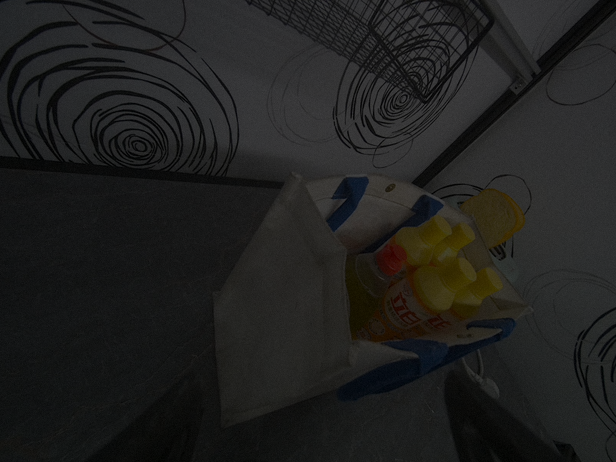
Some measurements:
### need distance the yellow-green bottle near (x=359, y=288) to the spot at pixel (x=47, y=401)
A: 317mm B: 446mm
A

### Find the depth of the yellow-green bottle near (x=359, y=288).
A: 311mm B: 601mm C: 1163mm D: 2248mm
A

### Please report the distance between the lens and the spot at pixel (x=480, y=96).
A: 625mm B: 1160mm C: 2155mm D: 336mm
A

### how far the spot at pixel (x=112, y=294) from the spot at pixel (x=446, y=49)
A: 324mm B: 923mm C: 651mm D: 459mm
C

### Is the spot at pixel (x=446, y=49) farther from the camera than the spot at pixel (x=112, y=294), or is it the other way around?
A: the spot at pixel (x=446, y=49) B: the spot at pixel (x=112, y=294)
A

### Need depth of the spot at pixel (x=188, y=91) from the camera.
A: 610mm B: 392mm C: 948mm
B

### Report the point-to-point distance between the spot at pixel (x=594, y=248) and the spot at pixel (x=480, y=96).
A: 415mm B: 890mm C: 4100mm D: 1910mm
A

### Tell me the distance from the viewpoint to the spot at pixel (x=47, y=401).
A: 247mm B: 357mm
A

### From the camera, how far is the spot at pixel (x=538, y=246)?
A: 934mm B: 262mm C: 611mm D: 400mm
C

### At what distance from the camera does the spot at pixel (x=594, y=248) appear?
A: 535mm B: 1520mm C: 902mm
A

